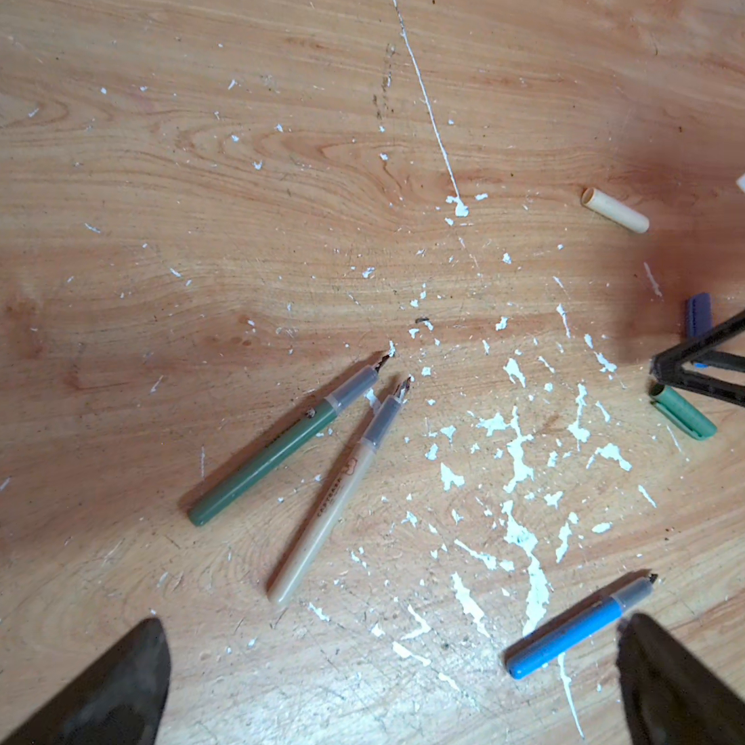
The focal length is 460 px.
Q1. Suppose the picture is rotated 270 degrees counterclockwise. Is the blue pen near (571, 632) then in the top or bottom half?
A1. bottom

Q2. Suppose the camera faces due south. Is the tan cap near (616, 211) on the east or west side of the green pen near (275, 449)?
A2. west

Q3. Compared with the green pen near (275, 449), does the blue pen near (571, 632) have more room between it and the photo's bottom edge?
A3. no

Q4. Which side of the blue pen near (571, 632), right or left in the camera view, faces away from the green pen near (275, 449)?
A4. right

